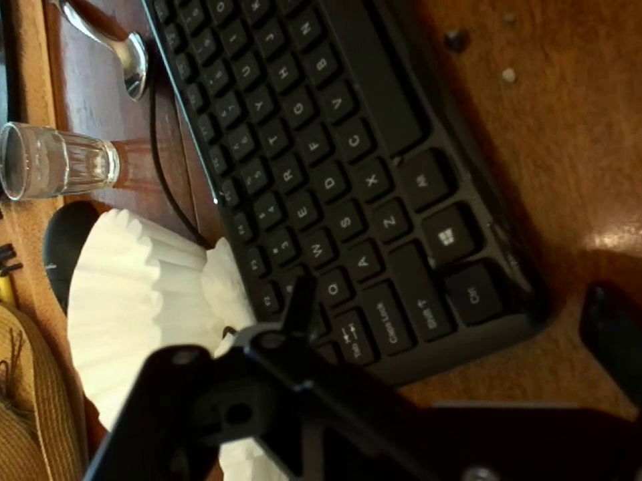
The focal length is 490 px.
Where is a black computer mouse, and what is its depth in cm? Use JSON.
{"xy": [71, 222], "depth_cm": 37.5}
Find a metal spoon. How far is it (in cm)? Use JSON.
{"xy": [130, 51], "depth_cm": 32.3}
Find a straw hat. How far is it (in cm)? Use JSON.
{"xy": [3, 429], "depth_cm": 42.5}
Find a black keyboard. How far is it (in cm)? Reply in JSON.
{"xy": [356, 194], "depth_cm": 20.6}
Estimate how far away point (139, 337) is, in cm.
28.8
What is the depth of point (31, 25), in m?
0.41
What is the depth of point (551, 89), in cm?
17.4
